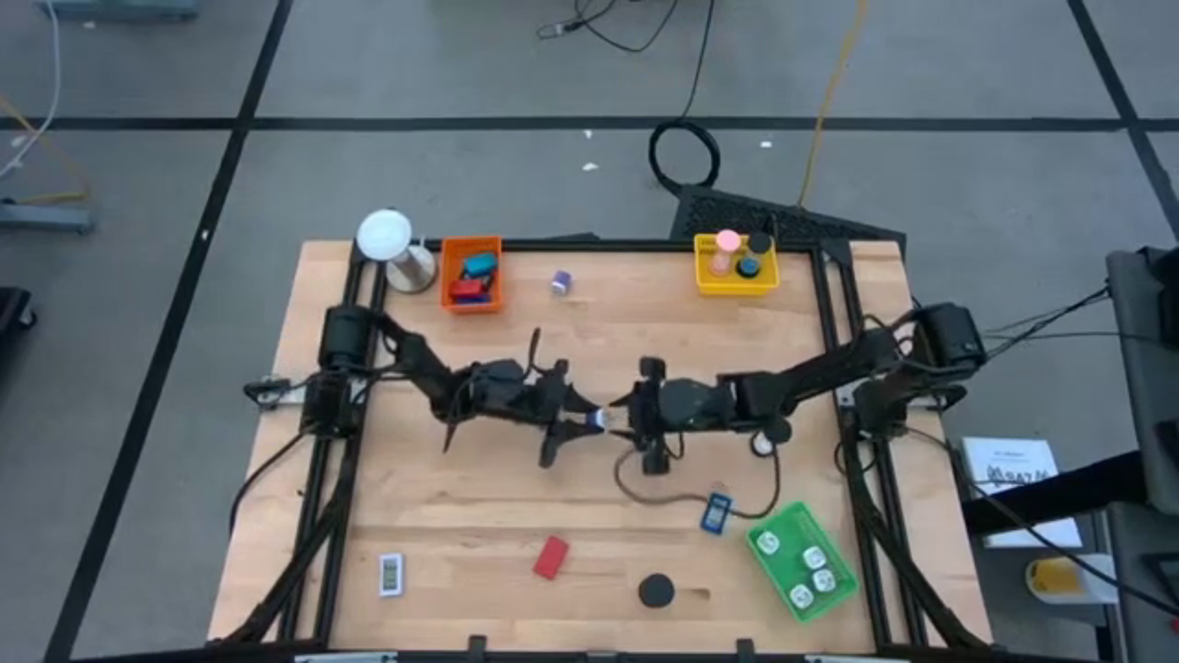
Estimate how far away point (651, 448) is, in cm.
88.6
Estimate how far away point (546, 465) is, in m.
0.923
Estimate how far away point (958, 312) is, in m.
0.679
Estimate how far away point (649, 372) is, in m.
0.892
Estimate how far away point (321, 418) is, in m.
0.906
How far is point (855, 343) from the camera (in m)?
0.707
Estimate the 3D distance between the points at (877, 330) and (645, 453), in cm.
35.7
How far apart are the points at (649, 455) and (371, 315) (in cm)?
43.2
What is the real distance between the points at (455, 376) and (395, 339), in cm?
14.6
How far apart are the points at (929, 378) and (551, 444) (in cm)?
52.2
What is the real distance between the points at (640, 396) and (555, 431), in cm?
17.6
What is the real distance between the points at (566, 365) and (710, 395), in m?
0.302
